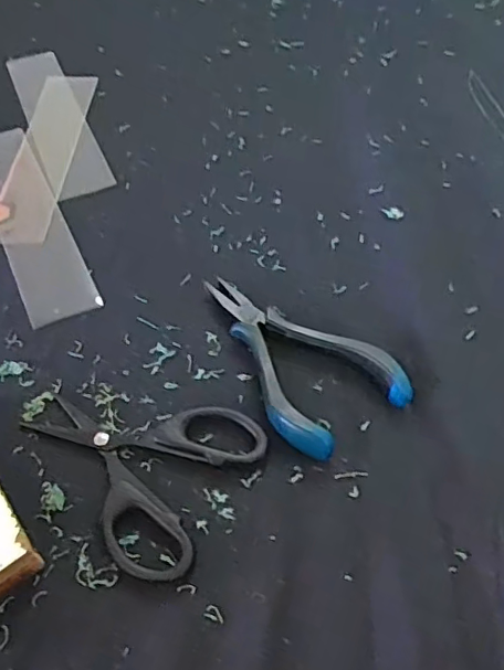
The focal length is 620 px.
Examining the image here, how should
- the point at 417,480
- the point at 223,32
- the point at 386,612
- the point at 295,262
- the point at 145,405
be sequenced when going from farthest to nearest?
1. the point at 223,32
2. the point at 295,262
3. the point at 145,405
4. the point at 417,480
5. the point at 386,612

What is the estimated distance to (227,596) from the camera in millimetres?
238

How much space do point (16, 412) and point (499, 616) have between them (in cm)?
22.8

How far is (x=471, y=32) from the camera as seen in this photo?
545 millimetres

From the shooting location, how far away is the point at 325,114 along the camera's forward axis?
467mm

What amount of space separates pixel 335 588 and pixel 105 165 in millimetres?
318

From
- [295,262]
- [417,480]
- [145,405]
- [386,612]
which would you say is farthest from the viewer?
[295,262]

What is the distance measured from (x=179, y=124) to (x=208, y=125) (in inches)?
0.85

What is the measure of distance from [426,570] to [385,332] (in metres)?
0.123

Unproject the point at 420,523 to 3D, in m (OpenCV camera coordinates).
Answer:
(0.070, 0.079, 0.260)

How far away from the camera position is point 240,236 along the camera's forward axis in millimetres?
383

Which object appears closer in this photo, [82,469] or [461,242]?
[82,469]

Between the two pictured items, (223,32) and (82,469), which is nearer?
(82,469)

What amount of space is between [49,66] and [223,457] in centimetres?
39.9

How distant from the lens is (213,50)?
53.7 cm

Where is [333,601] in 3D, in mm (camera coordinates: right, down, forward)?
(32, 104, 238)

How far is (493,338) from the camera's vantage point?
32.5cm

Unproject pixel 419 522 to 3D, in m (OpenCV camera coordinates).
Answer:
(0.069, 0.078, 0.260)

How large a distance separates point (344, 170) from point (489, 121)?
11.5cm

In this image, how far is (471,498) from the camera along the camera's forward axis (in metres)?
0.266

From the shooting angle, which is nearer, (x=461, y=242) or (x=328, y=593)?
(x=328, y=593)

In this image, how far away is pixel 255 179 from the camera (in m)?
0.421

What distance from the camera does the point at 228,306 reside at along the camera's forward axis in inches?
13.19
